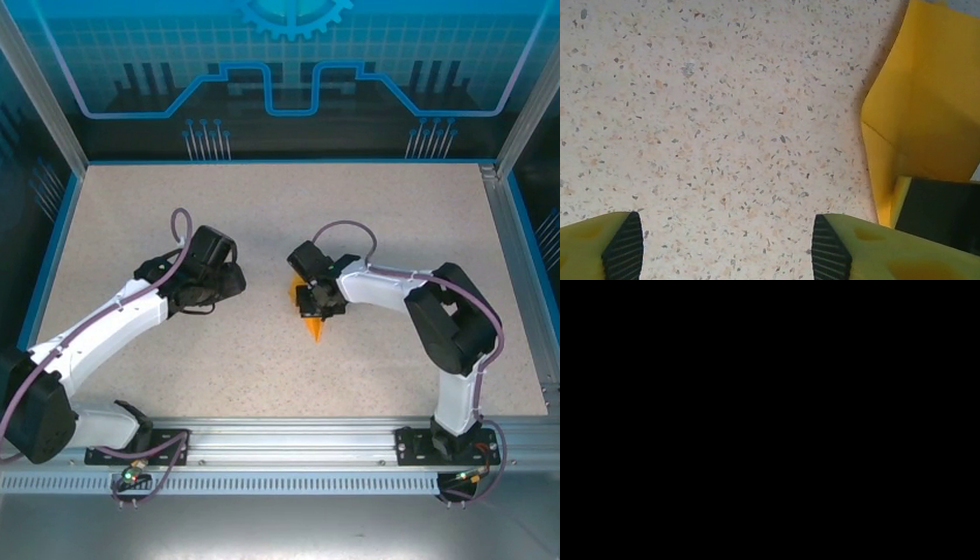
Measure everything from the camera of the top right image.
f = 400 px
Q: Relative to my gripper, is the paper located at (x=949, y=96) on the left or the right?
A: Right
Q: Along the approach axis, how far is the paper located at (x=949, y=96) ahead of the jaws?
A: Around 6.8 in
